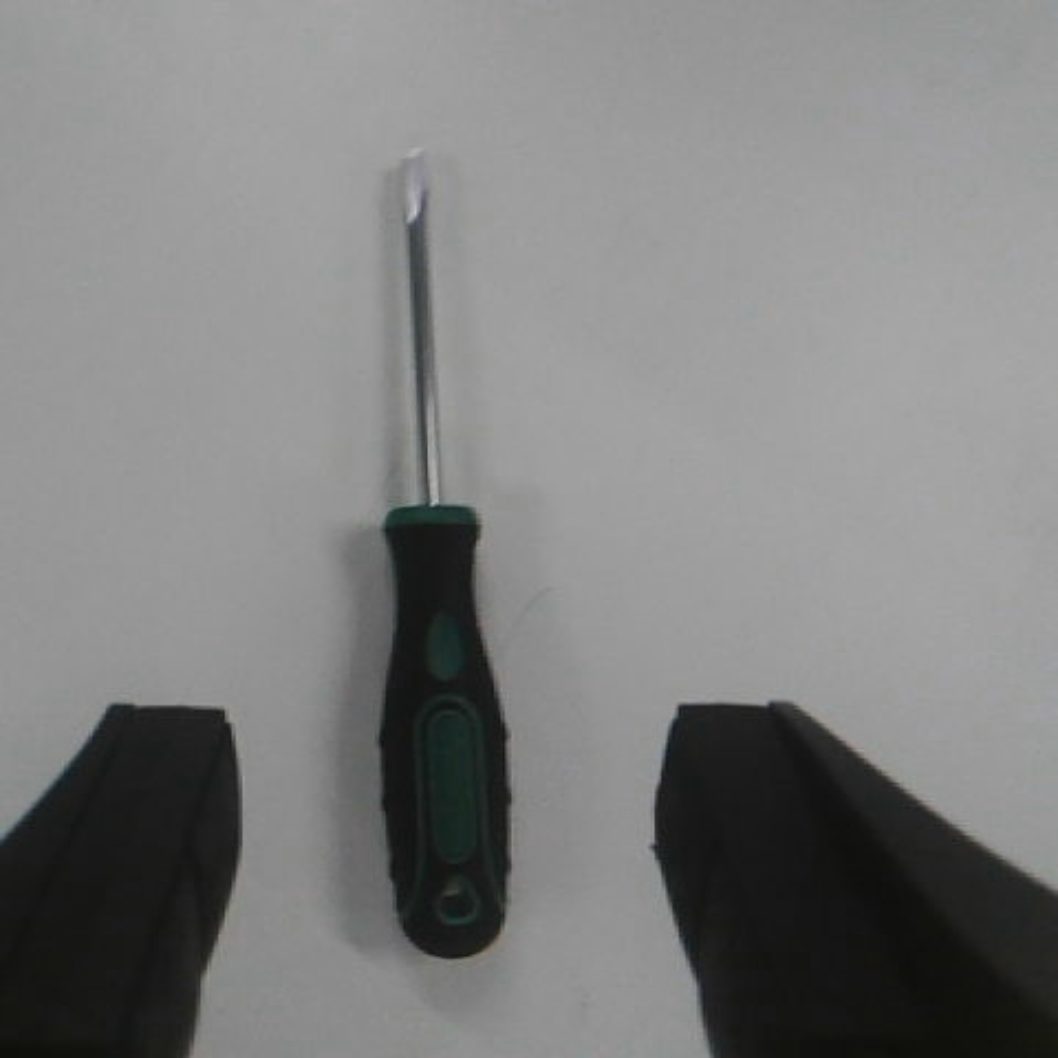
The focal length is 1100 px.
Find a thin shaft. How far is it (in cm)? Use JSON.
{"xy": [417, 186], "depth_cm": 31.2}
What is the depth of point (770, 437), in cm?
31.2
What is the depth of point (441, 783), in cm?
25.6
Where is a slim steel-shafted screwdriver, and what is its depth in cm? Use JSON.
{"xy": [441, 728], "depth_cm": 26.0}
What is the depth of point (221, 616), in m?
0.290
